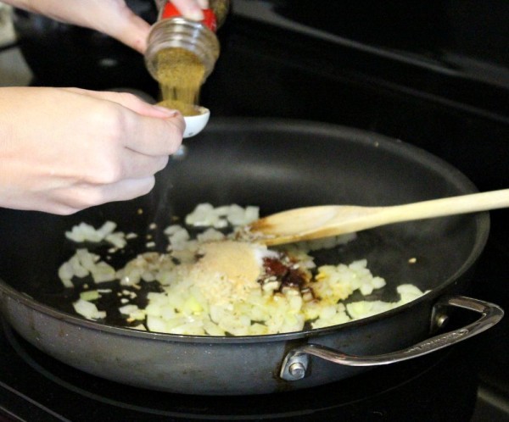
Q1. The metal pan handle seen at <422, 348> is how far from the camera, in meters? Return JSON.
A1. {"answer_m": 0.562}

